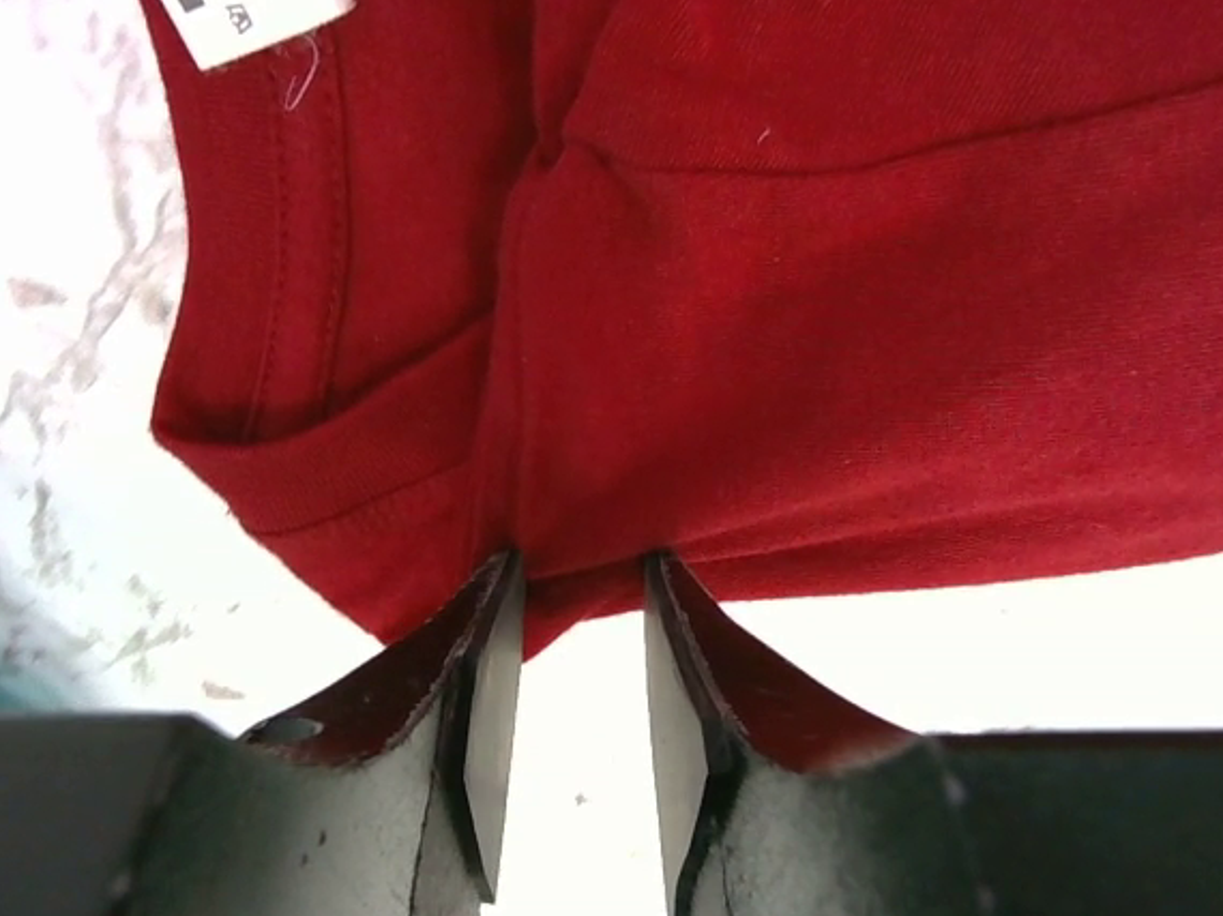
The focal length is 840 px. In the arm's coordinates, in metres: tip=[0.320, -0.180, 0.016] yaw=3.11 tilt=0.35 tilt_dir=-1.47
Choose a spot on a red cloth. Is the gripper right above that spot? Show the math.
Red cloth: pixel (816, 271)
Going straight down, the gripper lands at: (577, 572)
Offset right in the image ≈ 0.035 m
Offset up in the image ≈ 0.054 m
Image right, in the arm's axes = (cos(yaw), sin(yaw)) = (cos(3.11), sin(3.11)) = (-1.000, 0.032)
Image up, in the arm's axes = (-sin(yaw), cos(yaw)) = (-0.032, -1.000)
Move = offset right × image right + offset up × image up = 0.035 × (-1.000, 0.032) + 0.054 × (-0.032, -1.000) = (-0.037, -0.053) m
New position = tip + move = (0.320, -0.180) + (-0.037, -0.053) = (0.283, -0.233) m
Length of the move = √((-0.037)² + (-0.053)²) = 0.065 m
Lined up (within 0.02 m)? 0.065 ≥ 0.02, so no
